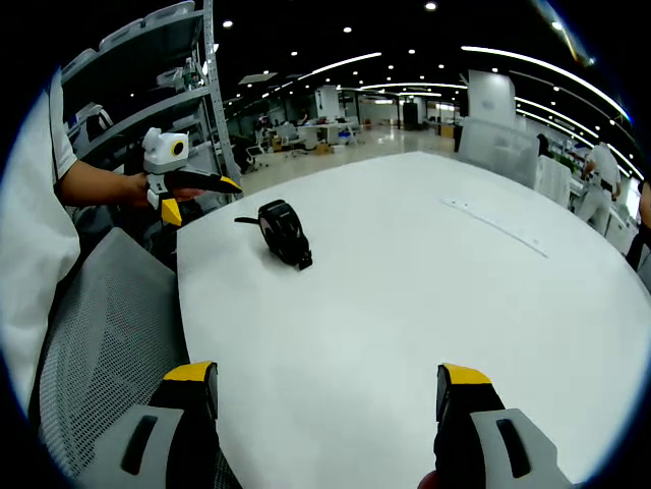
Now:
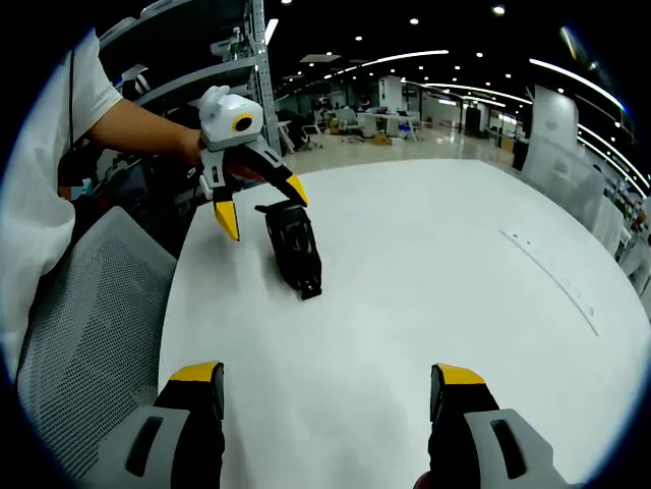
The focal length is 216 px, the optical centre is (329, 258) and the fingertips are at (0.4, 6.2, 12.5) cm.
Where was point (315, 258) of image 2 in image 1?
[303, 239]
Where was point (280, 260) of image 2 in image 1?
[275, 248]
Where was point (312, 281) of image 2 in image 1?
[304, 256]
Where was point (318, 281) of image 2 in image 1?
[308, 255]
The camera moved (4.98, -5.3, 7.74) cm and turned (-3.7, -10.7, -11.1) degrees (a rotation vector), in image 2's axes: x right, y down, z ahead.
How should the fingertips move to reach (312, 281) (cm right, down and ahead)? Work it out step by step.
Same point in image 1: (304, 256)
Lens distortion: small
Corrected for the turn = (304, 256) rotated by (3.7, 10.7, 11.1) degrees = (346, 241)
Disparity in y = 241 − 281 = -40 px
Pixels from centre = 241 − 258 = -17 px
Depth = (focal length × move down − pixels from centre × move ahead) / disparity = (216 × (-5.3) − (-17) × 7.74) / (-40) = (-1144.8 − (-131.58)) / (-40) = -1013.22 / (-40) = 25.3 cm
Right of the camera = (x − centre x) × depth / focal length = (312 − 329) × 25.3 / 216 = -2.0 cm
Down from the camera = (y − centre y) × depth / focal length = (281 − 258) × 25.3 / 216 = 2.7 cm
From the fingertips = (right, down, depth) − fingertips = (-2.0, 2.7, 25.3) − (0.4, 6.2, 12.5) = (-2.4, -3.5, 12.8) cm
Would the fingertips close on that exact spot? no
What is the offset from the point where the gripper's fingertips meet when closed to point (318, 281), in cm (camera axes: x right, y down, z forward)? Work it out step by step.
Same point in image 1: (308, 255)
Lens distortion: small
Corrected for the turn = (308, 255) rotated by (3.7, 10.7, 11.1) degrees = (351, 241)
Disparity in y = 241 − 281 = -40 px
Pixels from centre = 241 − 258 = -17 px
Depth = (focal length × move down − pixels from centre × move ahead) / disparity = (216 × (-5.3) − (-17) × 7.74) / (-40) = (-1144.8 − (-131.58)) / (-40) = -1013.22 / (-40) = 25.3 cm
Right of the camera = (x − centre x) × depth / focal length = (318 − 329) × 25.3 / 216 = -1.3 cm
Down from the camera = (y − centre y) × depth / focal length = (281 − 258) × 25.3 / 216 = 2.7 cm
From the fingertips = (right, down, depth) − fingertips = (-1.3, 2.7, 25.3) − (0.4, 6.2, 12.5) = (-1.7, -3.5, 12.8) cm
Would the fingertips close on that exact spot? no
